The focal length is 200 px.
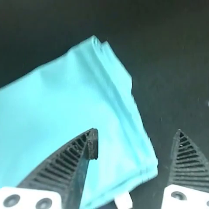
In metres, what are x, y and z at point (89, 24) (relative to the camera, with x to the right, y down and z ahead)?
(-0.019, -0.101, 0.249)

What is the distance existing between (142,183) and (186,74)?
0.438 ft

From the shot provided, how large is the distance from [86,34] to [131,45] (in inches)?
2.28

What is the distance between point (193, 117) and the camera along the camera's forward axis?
22.4cm

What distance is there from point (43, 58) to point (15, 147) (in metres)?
0.106

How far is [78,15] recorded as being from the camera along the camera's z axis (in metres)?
0.252

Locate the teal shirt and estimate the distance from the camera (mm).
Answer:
[50,131], 212 mm

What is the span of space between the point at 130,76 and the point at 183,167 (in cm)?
15.4

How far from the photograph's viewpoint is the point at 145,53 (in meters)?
0.241

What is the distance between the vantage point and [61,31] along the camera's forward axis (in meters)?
0.246

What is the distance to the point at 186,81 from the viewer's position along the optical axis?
0.234 m

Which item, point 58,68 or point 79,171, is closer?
point 79,171

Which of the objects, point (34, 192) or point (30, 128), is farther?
point (30, 128)

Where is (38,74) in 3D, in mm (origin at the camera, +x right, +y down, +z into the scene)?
(-76, -34, 226)

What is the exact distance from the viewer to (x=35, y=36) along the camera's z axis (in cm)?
24.4

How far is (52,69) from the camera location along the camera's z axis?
227 mm

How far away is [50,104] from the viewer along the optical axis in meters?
0.218
